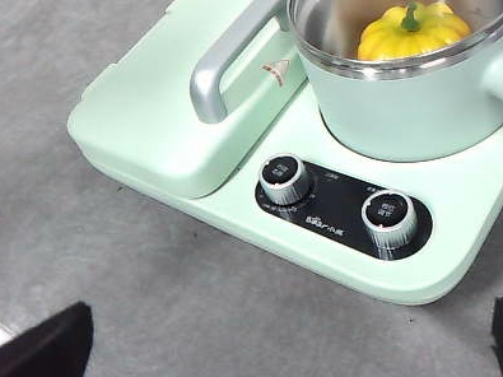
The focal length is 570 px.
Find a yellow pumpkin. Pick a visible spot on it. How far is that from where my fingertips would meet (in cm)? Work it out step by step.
Where the fingertips would meet: pixel (294, 319), depth ≈ 12.3 cm
Yellow pumpkin: pixel (414, 29), depth ≈ 40.2 cm
Forward = object depth - fingertip depth = 40.2 - 12.3 = 27.9 cm
Right of the fingertips ≈ 8.6 cm
Down from the fingertips ≈ -13.6 cm
Total distance = sqrt(forward^2 + right^2 + down^2) = sqrt(27.9^2 + 8.6^2 + (-13.6)^2) = 32.2 cm
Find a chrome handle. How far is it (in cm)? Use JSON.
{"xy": [268, 5], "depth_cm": 44.4}
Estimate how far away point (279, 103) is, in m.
0.46
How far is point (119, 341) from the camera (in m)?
0.45
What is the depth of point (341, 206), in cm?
39.1
